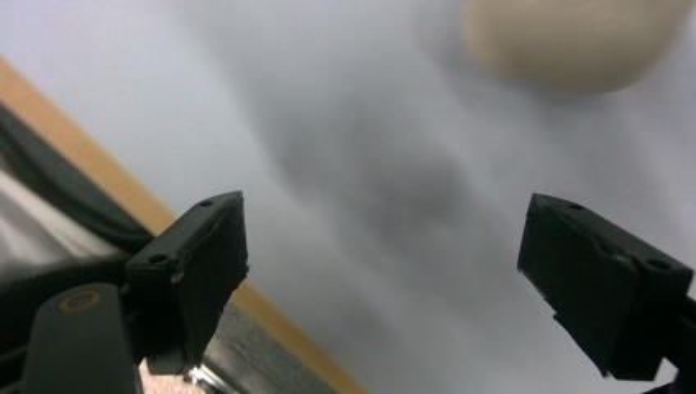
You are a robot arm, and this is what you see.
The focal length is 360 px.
**How much deeper does the point at column 166, row 220 sit in the image than the soap bar seen at column 576, row 40, in mm? No need to be exact. Number only.**
66

**How much deeper does the point at column 174, row 74 sit in the image than the point at column 201, row 248, in mm? No need to be exact. Number only.**
56

**How much deeper does the point at column 161, row 187 sit in the image than the point at column 601, row 314, in mm? No need to be exact. Number only.**
72

**I want to know how far the point at column 274, row 214 is from the camera. I need it in mm. No need to be exact. Number only.**
140

**Estimate how far from the lens the point at column 348, row 137 is. I need it in mm. No need to be exact. Number only.**
125

